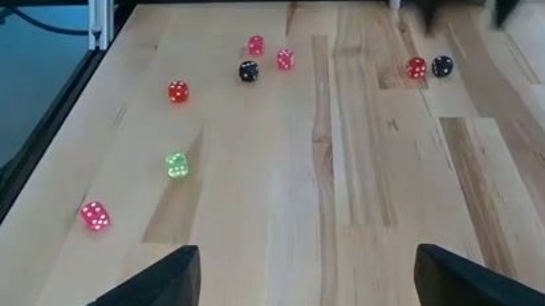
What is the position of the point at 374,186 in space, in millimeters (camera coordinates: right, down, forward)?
(71, 23, 298)

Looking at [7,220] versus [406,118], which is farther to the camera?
[406,118]

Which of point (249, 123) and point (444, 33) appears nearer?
point (249, 123)

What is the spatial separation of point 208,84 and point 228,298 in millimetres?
220

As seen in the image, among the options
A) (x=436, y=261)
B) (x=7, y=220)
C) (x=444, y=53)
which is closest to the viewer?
(x=436, y=261)

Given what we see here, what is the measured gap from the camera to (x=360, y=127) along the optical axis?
0.347 metres

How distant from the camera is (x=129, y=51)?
1.479 ft

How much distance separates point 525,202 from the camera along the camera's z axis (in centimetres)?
28.2

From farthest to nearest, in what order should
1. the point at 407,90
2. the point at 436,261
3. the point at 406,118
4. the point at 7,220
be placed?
the point at 407,90
the point at 406,118
the point at 7,220
the point at 436,261

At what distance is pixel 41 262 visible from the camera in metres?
0.262

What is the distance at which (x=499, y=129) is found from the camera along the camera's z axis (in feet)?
1.109

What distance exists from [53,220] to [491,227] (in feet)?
0.946

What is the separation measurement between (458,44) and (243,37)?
0.715 ft

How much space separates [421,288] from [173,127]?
0.941 feet

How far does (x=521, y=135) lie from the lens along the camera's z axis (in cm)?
33.2

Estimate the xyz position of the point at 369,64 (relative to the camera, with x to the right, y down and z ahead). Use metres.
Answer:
(0.092, -0.084, 0.414)

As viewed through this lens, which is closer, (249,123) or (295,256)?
(295,256)

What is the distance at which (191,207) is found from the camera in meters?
0.292

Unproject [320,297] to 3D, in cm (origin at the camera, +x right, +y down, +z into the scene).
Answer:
(2.7, 8.2, 23.7)

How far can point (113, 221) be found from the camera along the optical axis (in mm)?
284

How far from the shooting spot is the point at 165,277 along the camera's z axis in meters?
0.083

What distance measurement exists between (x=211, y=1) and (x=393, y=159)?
32.3cm

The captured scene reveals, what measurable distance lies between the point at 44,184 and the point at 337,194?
21.3 cm
